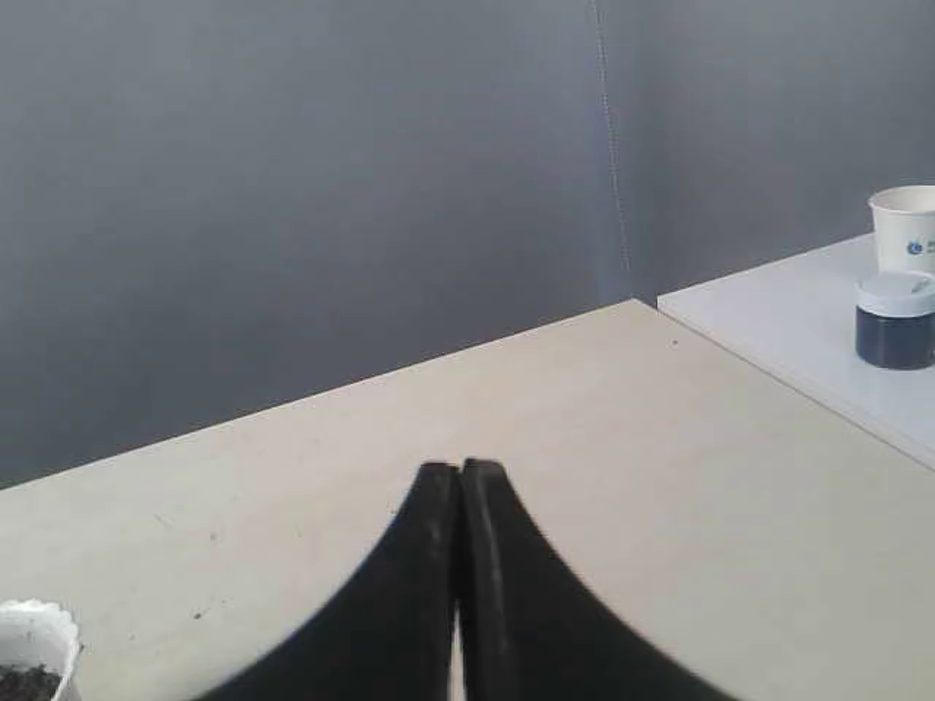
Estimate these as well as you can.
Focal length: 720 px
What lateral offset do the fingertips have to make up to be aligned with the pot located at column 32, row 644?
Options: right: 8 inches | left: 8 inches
left: 8 inches
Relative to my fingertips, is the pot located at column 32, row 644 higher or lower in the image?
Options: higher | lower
lower
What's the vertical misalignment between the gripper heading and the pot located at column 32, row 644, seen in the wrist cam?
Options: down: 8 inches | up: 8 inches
down: 8 inches
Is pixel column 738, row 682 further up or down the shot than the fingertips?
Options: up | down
down
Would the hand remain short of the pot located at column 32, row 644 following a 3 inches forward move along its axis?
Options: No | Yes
Yes
